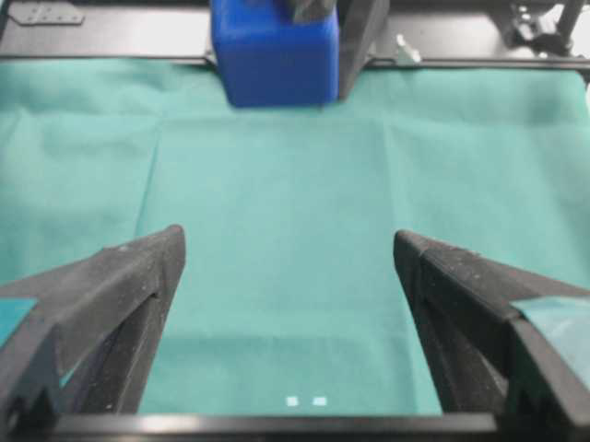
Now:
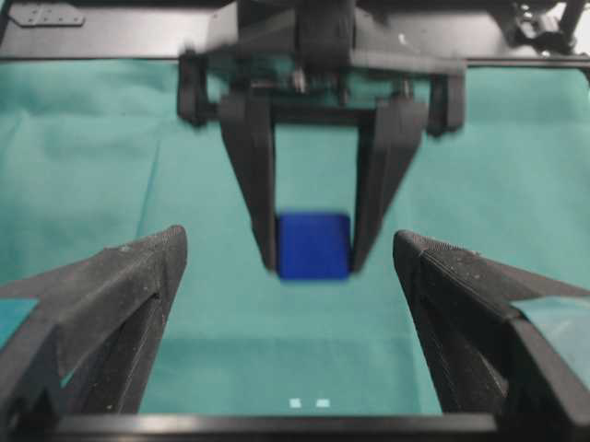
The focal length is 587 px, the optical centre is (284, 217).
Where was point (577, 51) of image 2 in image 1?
[574, 52]
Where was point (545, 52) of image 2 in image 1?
[542, 54]
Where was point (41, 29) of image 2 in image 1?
[41, 28]
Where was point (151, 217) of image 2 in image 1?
[150, 216]
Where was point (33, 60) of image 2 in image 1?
[32, 58]
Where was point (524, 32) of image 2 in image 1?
[521, 34]
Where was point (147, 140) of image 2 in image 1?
[147, 139]
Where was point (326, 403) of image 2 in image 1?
[323, 401]
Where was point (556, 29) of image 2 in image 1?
[553, 30]
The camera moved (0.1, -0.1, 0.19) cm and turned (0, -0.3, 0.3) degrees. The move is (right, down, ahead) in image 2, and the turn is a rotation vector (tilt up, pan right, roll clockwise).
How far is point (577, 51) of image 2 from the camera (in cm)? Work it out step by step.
Match in image 1: (574, 52)
Lens distortion: small
Corrected for the turn = (574, 52) rotated by (0, 0.3, -0.3) degrees = (577, 50)
Parallax in y = 50 − 51 = -1 px, too small to triangulate
Estimated depth ≈ 70.4 cm
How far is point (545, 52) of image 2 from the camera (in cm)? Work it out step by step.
Match in image 1: (542, 54)
Lens distortion: small
Corrected for the turn = (542, 54) rotated by (0, 0.3, -0.3) degrees = (545, 52)
Parallax in x = 545 − 545 = 0 px, too small to triangulate
Estimated depth ≈ 70.1 cm
